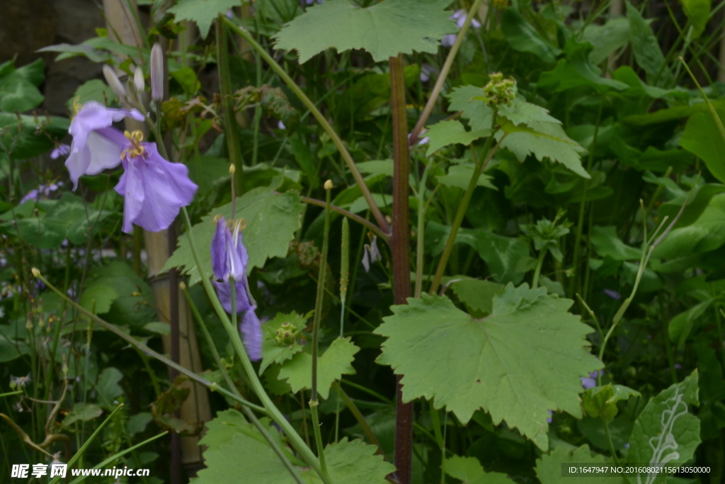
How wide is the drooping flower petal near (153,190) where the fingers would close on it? 19 millimeters.
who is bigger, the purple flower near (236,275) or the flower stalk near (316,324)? The flower stalk.
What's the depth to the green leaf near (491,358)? 247 millimeters.
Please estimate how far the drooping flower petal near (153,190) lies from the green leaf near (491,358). 101 millimeters.
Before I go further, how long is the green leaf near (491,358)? 63 millimeters.
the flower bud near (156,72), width 3 millimeters.
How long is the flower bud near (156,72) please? 14 millimeters.
